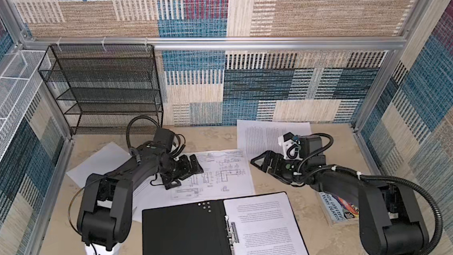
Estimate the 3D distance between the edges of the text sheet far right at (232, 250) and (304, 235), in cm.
22.8
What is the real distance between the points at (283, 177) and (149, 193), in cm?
45.3
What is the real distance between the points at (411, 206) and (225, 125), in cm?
80.4
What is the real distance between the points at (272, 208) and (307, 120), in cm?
47.4
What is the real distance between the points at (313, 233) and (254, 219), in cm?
18.5
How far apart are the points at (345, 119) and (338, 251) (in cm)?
59.5
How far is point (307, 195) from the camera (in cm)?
103.1
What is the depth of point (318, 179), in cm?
74.8
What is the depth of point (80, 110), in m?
1.167
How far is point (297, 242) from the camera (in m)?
0.923
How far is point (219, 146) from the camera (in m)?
1.180
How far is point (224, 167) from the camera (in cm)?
110.4
